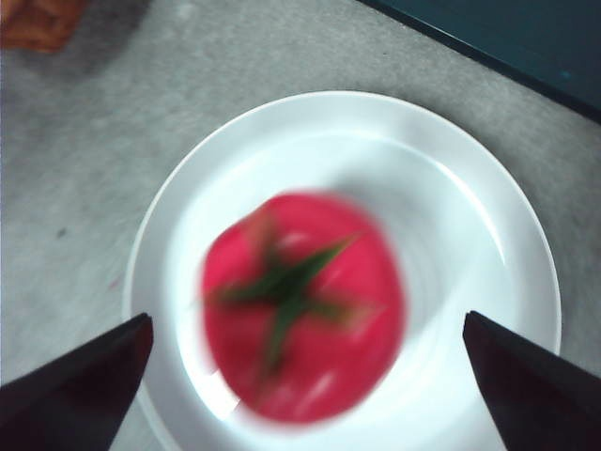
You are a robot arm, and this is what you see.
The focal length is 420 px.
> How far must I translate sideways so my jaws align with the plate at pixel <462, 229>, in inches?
right by 2.6
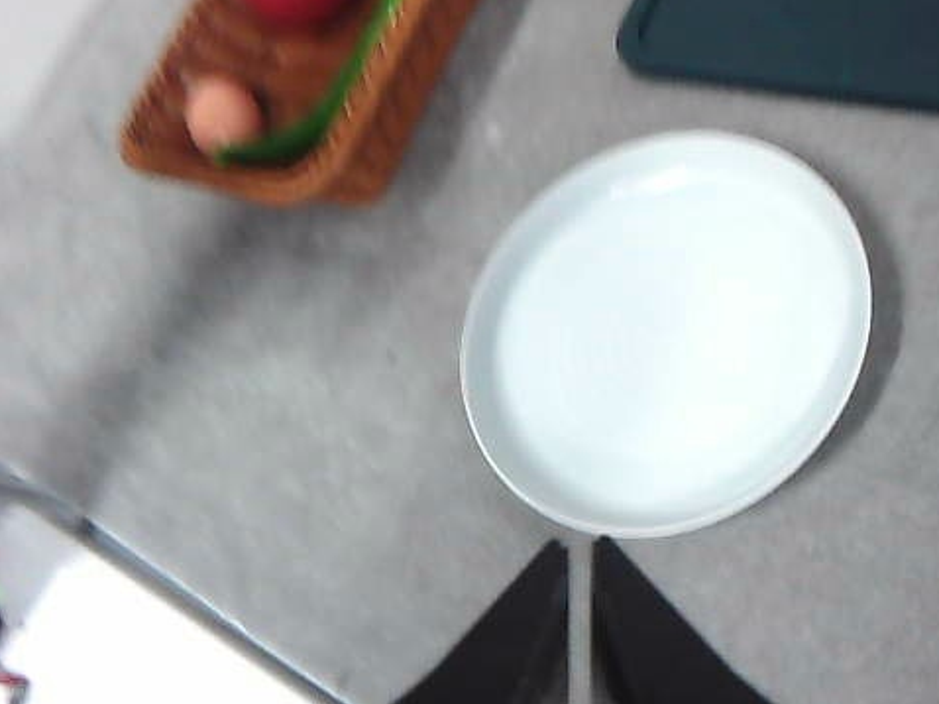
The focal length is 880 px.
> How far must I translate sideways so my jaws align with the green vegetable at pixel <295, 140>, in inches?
left by 6.0
